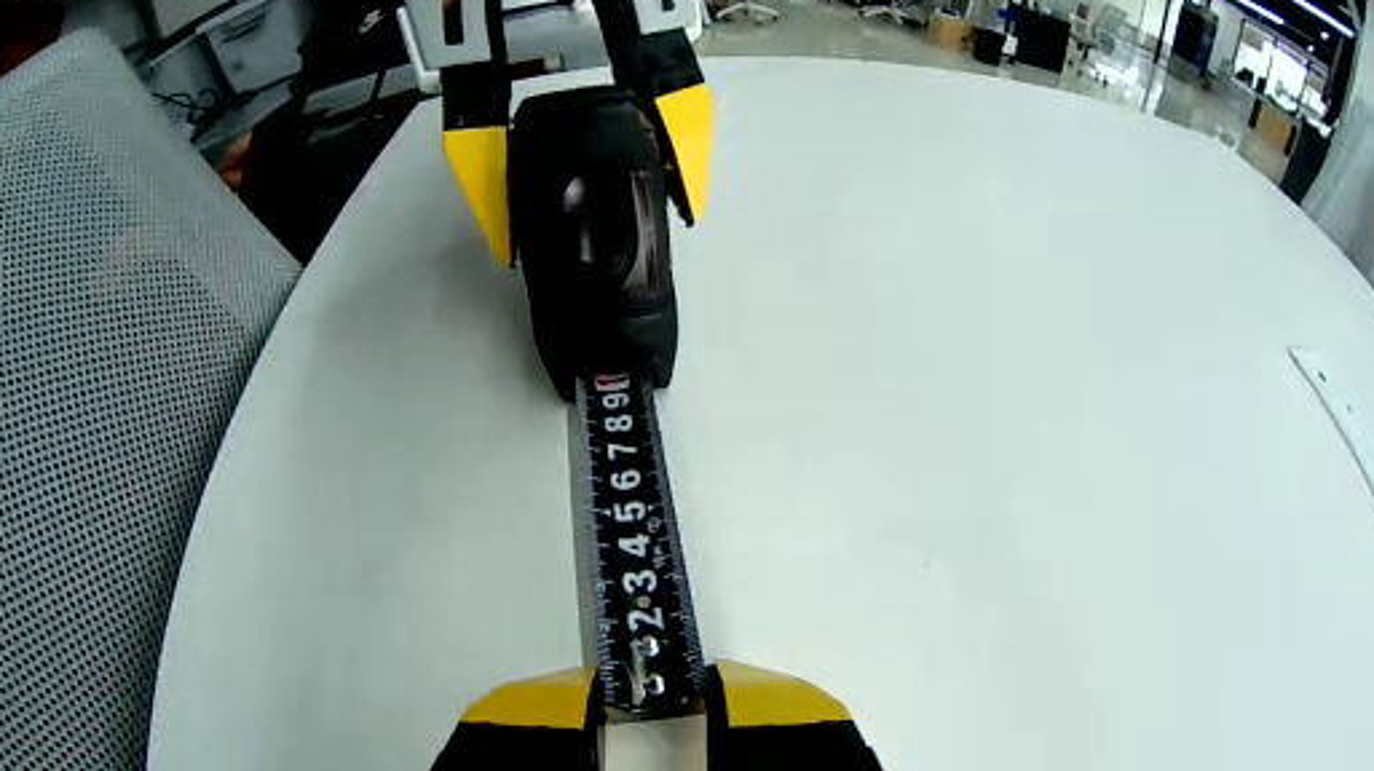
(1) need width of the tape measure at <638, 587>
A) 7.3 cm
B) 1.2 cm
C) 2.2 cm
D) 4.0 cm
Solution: C
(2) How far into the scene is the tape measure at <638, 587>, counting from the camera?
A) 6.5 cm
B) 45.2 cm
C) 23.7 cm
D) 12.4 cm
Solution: D
